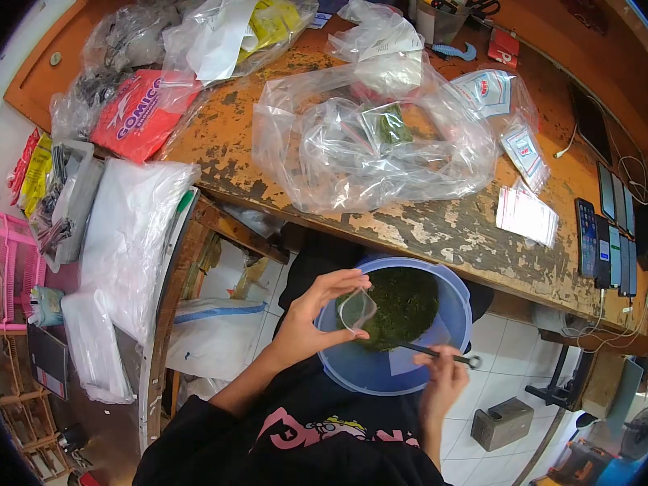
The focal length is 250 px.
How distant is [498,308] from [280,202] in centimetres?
120.9

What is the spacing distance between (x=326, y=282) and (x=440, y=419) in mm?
265

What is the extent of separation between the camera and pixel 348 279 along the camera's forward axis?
0.26 metres

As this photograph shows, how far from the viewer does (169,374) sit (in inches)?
36.75

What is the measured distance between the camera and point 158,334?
34.8 cm

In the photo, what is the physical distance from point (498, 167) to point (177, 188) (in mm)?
545

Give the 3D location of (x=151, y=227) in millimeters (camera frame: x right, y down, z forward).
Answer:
(-270, -23, 319)

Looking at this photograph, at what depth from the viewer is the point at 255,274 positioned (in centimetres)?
109.0

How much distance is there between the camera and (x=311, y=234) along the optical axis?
54.5 cm

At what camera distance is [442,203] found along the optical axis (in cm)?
34.8

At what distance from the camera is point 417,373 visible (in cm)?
41.8

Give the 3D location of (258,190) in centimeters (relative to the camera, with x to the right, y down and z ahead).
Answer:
(-10.1, -8.1, 37.0)

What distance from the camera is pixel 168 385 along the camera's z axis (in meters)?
0.93

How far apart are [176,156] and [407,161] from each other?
0.42 meters

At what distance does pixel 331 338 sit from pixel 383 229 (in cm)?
16.9

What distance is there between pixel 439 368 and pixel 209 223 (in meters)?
0.45

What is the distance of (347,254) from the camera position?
56.6 cm

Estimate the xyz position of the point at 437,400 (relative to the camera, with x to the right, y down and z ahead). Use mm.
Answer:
(152, 216, 263)
